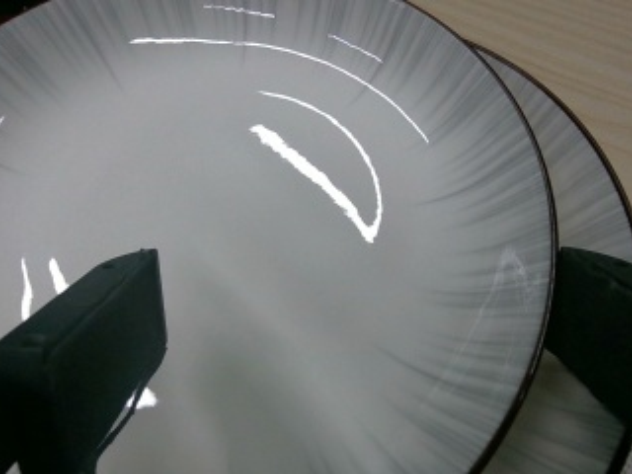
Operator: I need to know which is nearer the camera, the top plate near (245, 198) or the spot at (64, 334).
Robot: The spot at (64, 334).
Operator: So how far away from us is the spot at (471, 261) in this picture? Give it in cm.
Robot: About 11.6 cm.
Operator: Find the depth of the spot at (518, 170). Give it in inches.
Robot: About 4.3 in.
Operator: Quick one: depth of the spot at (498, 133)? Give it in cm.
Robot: About 12.0 cm.
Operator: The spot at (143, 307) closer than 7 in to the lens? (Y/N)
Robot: Y.
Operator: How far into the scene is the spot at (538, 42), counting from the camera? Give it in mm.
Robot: About 188 mm.
